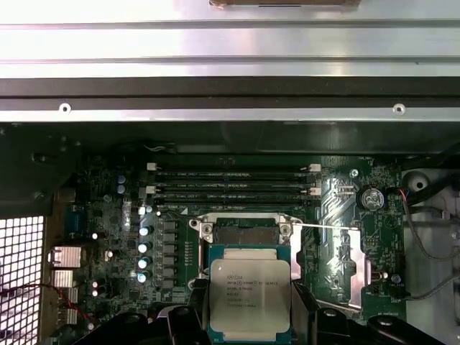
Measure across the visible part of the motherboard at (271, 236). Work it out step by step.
Physical span ≈ 30.0 cm
Edges: (63, 242), (403, 233)
Span in the image = √((403 − 63)² + (242 − 233)²) = 340 px
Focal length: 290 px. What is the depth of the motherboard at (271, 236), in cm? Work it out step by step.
Depth = focal length × physical span / span in the image = 290 × 30.0 / 340 = 25.6 cm
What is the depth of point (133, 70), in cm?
30.0
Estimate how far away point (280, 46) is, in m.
0.30
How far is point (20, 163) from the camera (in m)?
0.17
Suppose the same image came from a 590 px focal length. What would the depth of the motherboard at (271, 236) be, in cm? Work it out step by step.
Depth = focal length × physical span / span in the image = 590 × 30.0 / 340 = 52.1 cm
